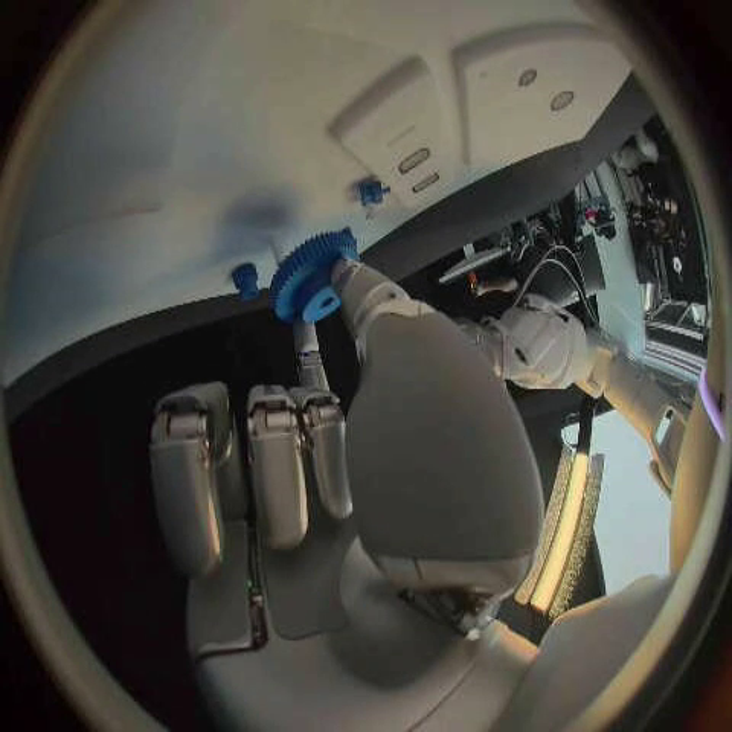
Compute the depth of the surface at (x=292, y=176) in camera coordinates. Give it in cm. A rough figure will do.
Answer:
about 9 cm
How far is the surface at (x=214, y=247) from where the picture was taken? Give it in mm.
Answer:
about 109 mm
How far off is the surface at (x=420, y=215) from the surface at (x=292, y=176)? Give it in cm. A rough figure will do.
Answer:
about 18 cm
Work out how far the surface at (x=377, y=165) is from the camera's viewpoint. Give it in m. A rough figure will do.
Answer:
about 0.10 m
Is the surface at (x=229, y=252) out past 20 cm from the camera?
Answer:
nope
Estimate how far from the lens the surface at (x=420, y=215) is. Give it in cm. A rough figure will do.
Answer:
about 22 cm
